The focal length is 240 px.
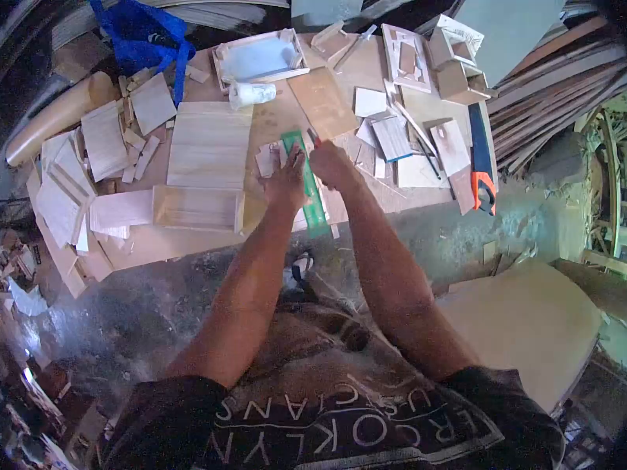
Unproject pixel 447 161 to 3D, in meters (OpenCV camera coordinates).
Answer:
(0.385, -0.210, 0.588)

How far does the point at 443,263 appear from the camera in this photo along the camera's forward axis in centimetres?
160.1

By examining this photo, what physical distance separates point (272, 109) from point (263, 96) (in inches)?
2.24

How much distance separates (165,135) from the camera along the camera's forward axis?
1.519 ft

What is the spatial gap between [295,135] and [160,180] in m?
0.342

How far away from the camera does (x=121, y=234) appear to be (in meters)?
0.476

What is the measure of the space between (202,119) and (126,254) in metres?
0.394

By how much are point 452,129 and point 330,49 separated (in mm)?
412

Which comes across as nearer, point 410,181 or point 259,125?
point 259,125

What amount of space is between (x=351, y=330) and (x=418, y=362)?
11.2 cm

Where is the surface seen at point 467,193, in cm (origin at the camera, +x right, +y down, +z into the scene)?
(47.6, -13.0, 62.7)

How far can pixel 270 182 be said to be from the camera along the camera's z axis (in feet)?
1.531

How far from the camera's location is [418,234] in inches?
59.56

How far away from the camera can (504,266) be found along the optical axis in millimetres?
1882

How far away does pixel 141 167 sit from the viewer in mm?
460

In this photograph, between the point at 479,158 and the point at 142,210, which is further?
the point at 479,158

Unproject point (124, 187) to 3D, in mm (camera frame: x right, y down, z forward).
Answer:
(-471, -121, 458)

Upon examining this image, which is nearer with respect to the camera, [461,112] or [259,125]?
[259,125]

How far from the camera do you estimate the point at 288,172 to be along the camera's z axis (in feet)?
1.564

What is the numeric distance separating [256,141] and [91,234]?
0.534 m

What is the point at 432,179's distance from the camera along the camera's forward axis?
0.604 m
